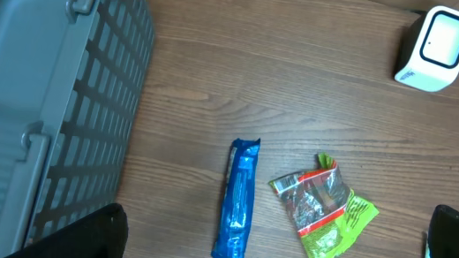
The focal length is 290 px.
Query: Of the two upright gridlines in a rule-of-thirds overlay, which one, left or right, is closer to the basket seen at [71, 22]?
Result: left
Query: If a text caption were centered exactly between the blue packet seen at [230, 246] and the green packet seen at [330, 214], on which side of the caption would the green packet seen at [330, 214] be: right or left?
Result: right
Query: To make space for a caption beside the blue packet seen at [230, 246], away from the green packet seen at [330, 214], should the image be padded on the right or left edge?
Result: left
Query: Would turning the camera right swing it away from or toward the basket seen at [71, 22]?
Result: away from
